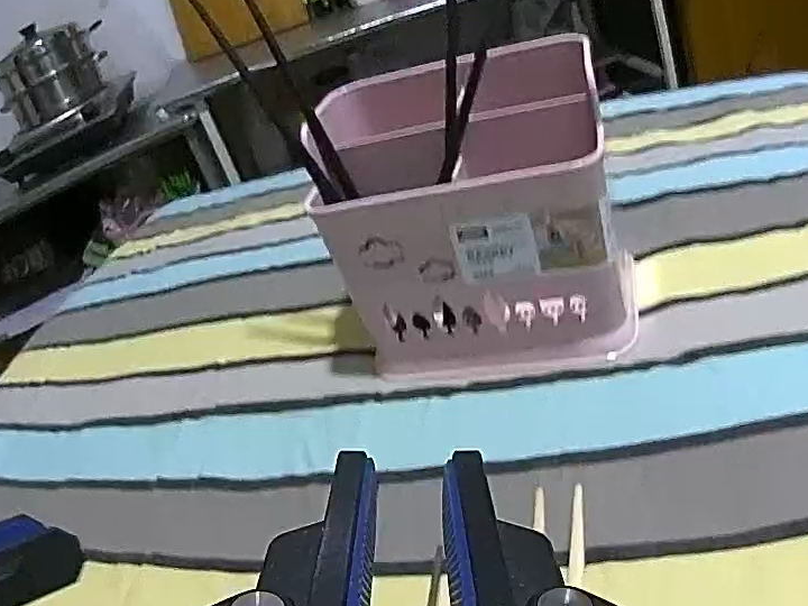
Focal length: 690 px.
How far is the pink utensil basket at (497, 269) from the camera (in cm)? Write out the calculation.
True span ≈ 13.6 cm
Edges: (328, 247), (606, 193)
Apparent span = sqrt((606 - 328)^2 + (247 - 193)^2) = 283 px
Distance from the camera = focal length * true span / apparent span = 690 * 13.6 / 283 = 33.2 cm
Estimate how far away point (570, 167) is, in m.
0.28
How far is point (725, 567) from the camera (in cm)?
22.1
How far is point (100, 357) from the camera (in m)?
0.51
